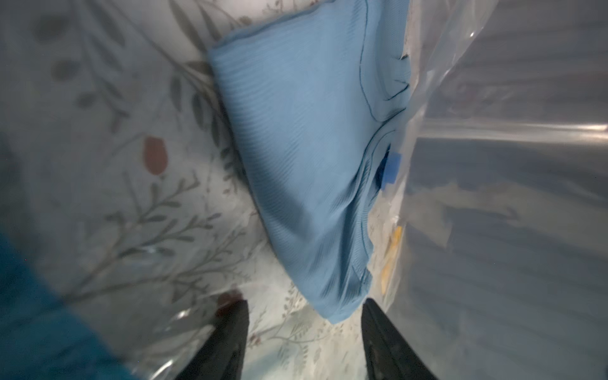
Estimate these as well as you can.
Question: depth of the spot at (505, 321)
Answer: 18 inches

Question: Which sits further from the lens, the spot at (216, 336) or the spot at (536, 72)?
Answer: the spot at (536, 72)

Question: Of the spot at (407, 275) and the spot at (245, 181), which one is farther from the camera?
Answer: the spot at (407, 275)

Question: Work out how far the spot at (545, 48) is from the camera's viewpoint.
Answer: 16 inches

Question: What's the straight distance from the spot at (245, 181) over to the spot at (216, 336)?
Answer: 2 inches

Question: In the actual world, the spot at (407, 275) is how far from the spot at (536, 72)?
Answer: 20 inches

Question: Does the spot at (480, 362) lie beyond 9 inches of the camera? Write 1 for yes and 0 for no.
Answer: 1

